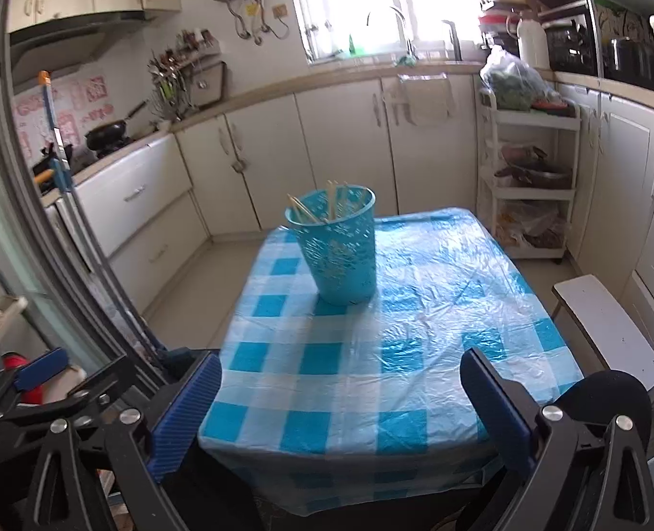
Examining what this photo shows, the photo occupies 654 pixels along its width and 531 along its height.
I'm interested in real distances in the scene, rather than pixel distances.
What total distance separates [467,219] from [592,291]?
1.319 feet

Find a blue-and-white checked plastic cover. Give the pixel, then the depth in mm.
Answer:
(389, 334), 397 mm

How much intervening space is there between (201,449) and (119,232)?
3.602 ft

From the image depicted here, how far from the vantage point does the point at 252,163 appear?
1332 mm

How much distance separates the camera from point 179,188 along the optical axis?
1.393 m

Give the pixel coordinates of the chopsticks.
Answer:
(330,203)

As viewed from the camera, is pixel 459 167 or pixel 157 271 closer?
pixel 459 167

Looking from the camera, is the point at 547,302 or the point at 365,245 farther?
the point at 547,302

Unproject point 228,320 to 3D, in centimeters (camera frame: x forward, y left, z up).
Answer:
(114.6, 40.4, -22.2)

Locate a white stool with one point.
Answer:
(605, 320)

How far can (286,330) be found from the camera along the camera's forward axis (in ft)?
1.466

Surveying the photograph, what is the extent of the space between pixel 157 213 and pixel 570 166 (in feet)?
5.910

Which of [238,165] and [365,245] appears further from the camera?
[238,165]

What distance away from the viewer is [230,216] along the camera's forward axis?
1566 millimetres

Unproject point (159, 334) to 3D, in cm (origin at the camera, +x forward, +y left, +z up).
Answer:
(115.7, 76.2, -30.7)

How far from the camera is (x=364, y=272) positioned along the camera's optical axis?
43.6 centimetres

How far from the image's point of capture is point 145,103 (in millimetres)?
1172

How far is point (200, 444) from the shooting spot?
11.76 inches

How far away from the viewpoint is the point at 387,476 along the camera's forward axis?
29.6 cm

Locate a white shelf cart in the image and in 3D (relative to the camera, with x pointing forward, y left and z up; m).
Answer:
[528,181], at (0.827, -0.703, 0.301)

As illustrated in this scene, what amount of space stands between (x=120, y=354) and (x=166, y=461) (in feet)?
1.844
